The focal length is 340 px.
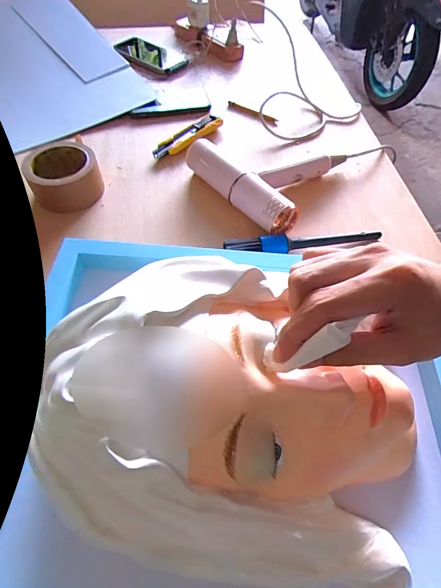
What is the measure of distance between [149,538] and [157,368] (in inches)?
3.70

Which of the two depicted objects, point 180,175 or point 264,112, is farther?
point 264,112

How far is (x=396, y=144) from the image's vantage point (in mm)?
1888

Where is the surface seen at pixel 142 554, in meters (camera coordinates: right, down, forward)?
(-0.044, 0.147, 0.193)

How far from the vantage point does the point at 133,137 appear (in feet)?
1.905

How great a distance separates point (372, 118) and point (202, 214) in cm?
194.2

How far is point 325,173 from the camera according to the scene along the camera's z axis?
53.9 cm

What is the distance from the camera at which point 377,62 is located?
1.942m

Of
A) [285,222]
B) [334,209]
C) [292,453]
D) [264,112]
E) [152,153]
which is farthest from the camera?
[264,112]

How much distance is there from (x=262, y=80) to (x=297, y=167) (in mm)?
507

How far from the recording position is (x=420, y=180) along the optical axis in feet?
5.806

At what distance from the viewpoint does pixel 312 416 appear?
0.216 metres

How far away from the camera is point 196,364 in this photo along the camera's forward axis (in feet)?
0.699

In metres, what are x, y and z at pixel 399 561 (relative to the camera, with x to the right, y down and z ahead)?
(0.126, 0.187, 0.240)

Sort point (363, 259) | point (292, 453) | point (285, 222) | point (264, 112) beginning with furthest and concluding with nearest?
point (264, 112)
point (285, 222)
point (292, 453)
point (363, 259)

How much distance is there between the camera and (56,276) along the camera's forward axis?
396 millimetres

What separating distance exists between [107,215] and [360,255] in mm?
382

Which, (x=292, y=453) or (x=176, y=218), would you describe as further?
(x=176, y=218)

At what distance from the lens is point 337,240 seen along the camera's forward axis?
1.498 ft

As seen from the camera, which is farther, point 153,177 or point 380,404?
point 153,177

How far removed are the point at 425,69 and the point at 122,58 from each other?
2.054 m

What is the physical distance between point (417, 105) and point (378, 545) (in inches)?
98.59

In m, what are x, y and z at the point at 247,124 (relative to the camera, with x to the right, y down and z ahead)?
(0.049, -0.302, 0.607)
